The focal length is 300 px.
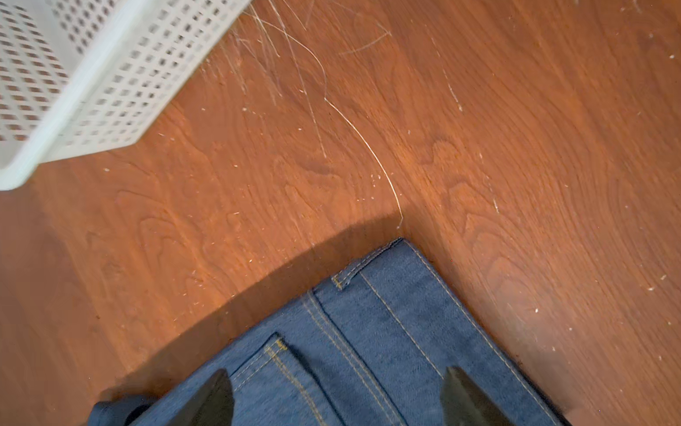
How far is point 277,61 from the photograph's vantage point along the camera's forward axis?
25.1 cm

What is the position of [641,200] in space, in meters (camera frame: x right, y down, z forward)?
(0.195, -0.007, 0.194)

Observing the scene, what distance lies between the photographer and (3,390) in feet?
1.23

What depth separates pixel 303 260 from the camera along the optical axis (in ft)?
0.84

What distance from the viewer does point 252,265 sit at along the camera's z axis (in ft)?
0.89

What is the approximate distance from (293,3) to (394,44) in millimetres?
91

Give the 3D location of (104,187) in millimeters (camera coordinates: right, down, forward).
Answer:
(-248, -24, 310)

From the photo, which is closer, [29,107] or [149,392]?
[29,107]

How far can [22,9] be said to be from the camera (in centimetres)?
29.5

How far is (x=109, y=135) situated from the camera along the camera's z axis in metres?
0.25

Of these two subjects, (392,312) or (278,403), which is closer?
(392,312)

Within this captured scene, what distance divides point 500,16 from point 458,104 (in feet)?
0.20

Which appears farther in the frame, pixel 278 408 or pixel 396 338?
pixel 278 408

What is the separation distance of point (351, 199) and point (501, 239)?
0.12 meters

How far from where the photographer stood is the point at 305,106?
248mm

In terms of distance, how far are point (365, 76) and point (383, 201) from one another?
0.302 ft

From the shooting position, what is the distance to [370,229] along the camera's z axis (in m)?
0.24

